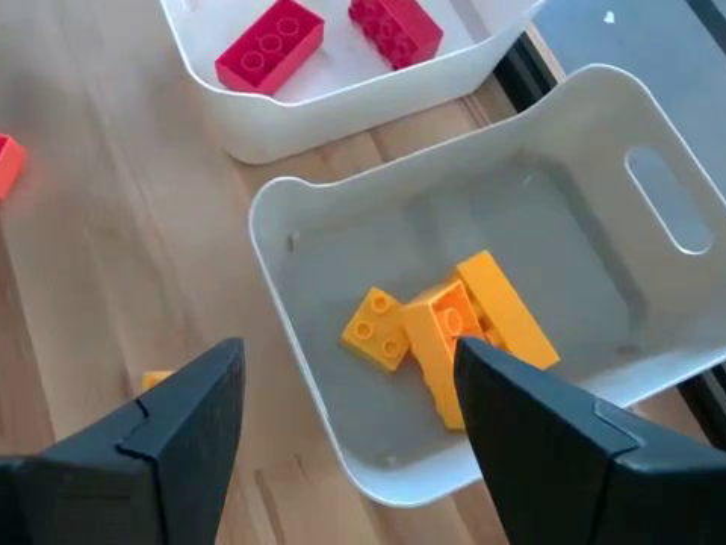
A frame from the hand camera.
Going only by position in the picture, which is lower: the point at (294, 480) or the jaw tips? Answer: the point at (294, 480)
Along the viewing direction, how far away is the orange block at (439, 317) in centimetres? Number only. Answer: 23.4
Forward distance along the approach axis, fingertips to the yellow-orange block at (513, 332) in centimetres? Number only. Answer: 11.6
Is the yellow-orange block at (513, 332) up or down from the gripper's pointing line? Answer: down
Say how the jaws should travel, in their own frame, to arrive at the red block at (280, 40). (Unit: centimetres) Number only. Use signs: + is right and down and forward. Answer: (-2.8, -8.4, 22.3)
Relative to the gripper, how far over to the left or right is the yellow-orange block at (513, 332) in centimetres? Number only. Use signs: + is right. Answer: 8.8
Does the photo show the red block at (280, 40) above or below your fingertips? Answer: above
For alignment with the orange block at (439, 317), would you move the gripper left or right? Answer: right
